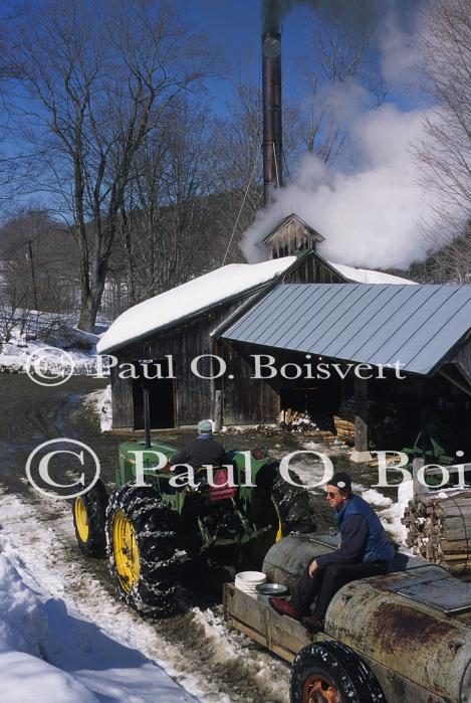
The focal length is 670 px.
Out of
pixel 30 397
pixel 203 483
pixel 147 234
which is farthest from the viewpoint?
pixel 147 234

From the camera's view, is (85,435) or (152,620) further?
(85,435)

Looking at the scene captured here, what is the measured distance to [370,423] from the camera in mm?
15453

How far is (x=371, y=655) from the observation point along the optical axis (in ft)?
15.7

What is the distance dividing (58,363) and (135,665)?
2798cm

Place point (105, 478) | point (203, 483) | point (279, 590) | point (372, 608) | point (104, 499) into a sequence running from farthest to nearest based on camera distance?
point (105, 478) > point (104, 499) > point (203, 483) > point (279, 590) > point (372, 608)

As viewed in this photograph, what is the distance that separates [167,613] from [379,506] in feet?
17.5

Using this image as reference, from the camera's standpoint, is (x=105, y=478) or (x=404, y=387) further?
(x=404, y=387)

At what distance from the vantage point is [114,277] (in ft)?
206

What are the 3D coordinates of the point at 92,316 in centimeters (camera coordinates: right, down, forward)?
(-877, -216, 4131)

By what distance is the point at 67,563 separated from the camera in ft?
28.8

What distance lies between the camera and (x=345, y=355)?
13.2m

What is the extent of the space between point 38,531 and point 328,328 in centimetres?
753

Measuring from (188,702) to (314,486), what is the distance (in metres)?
7.44

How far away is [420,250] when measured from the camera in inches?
936

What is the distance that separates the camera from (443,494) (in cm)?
946

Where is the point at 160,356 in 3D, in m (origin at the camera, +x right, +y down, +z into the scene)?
(-2.06, 0.14, 18.36)

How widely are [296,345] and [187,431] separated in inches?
199

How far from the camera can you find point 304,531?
24.4 feet

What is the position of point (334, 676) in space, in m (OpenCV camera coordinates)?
(0.68, 2.22, 4.60)

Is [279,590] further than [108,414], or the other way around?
[108,414]

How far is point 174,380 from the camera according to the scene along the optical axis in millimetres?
18828

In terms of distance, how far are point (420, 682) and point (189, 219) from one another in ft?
152
